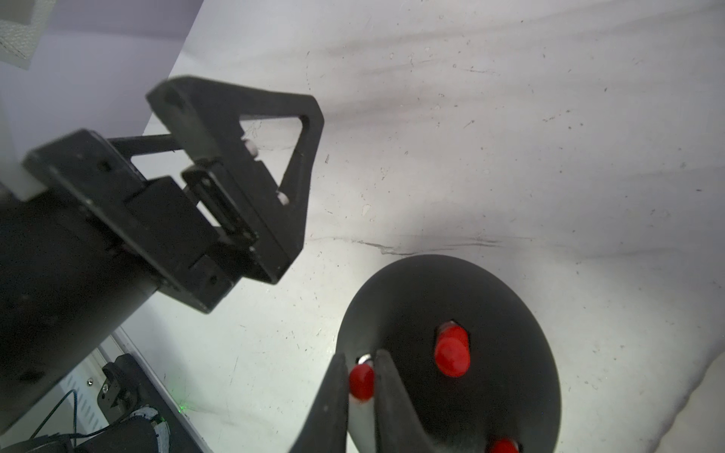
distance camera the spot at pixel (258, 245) 9.1 cm
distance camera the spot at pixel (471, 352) 10.2 cm
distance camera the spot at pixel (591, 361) 17.8 cm
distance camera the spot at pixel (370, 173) 24.6 cm
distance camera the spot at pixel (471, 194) 21.5 cm
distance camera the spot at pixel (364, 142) 25.1 cm
